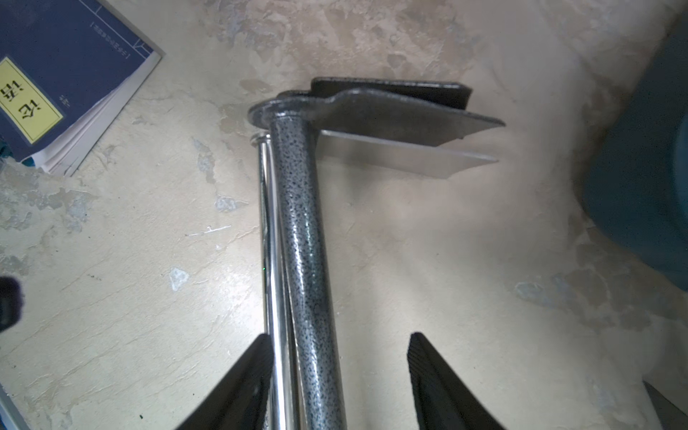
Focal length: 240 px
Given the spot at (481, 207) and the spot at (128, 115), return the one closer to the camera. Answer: The spot at (481, 207)
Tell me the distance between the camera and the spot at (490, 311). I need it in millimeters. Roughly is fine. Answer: 184 mm
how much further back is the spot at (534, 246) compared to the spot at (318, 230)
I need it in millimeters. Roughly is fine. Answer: 50 mm
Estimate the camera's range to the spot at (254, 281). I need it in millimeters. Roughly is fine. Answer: 199 mm
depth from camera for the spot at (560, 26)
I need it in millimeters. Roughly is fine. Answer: 193 mm
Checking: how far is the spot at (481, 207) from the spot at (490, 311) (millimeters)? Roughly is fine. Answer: 74 mm
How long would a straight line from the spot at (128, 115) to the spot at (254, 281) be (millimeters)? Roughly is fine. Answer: 182 mm
